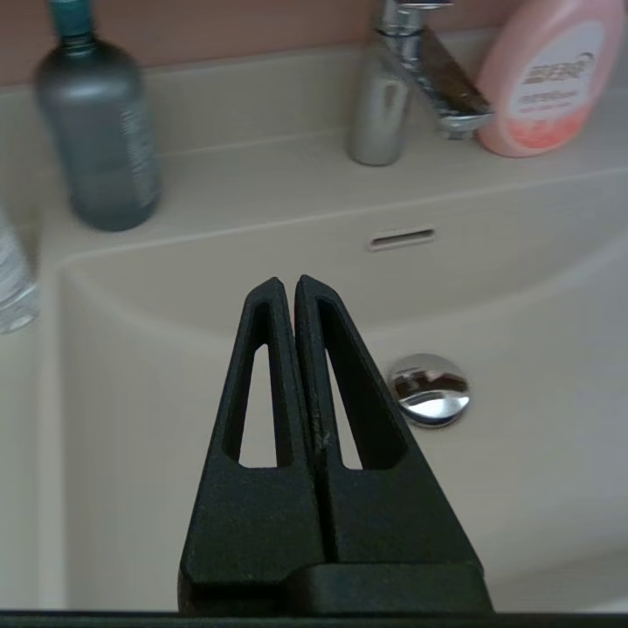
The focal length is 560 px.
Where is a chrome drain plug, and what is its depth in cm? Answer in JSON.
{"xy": [426, 376], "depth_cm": 48.7}
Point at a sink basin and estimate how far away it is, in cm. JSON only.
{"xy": [597, 286], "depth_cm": 52.2}
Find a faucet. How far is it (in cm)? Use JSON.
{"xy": [407, 58], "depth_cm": 41.7}
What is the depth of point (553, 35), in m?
0.42
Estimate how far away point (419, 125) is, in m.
0.54
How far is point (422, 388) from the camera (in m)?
0.48
